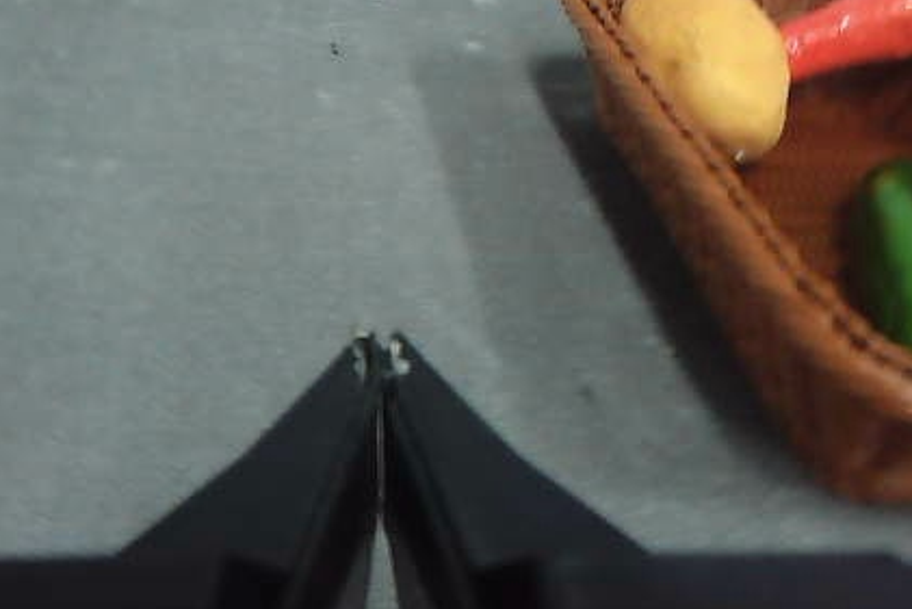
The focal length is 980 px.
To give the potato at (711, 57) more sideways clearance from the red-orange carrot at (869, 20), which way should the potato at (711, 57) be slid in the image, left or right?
Left.

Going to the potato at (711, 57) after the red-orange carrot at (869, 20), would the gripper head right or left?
Left.

